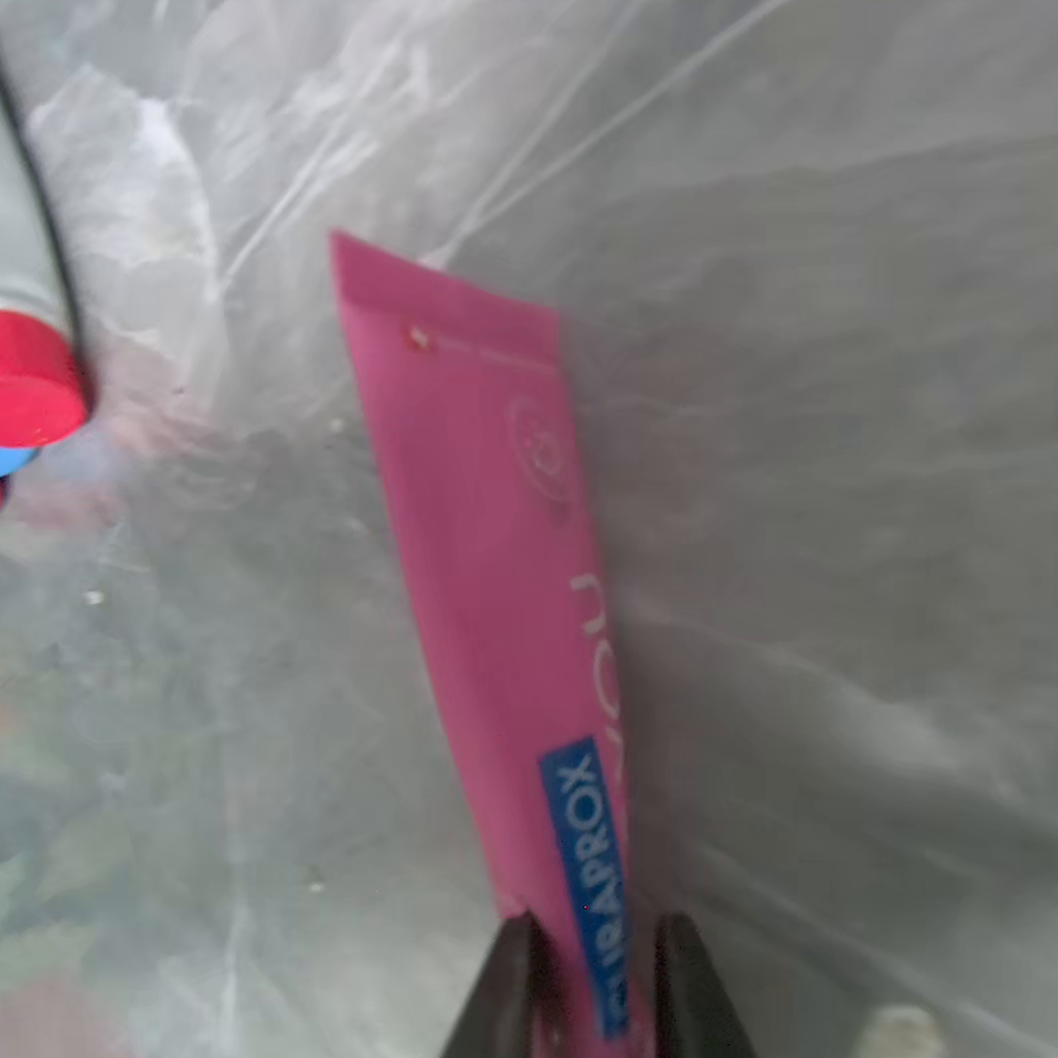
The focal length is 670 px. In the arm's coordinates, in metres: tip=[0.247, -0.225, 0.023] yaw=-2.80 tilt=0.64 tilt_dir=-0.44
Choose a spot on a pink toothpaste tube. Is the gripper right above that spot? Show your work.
Pink toothpaste tube: at (490, 549)
Spot straight below the gripper: (611, 947)
Offset right in the image ~ -0.007 m
Offset up in the image ~ 0.054 m
Image right, in the arm's axes = (cos(yaw), sin(yaw)) = (cos(-2.80), sin(-2.80)) = (-0.942, -0.335)
Image up, in the arm's axes = (-sin(yaw), cos(yaw)) = (0.335, -0.942)
Move = offset right * image right + offset up * image up = -0.007 * (-0.942, -0.335) + 0.054 * (0.335, -0.942) = (0.025, -0.049) m
Target = tip + move = (0.247, -0.225) + (0.025, -0.049) = (0.272, -0.274) m
Distance to move = sqrt(0.025**2 + (-0.049)**2) = 0.055 m
Lined up (within 0.02 m)? 0.055 >= 0.02, so no
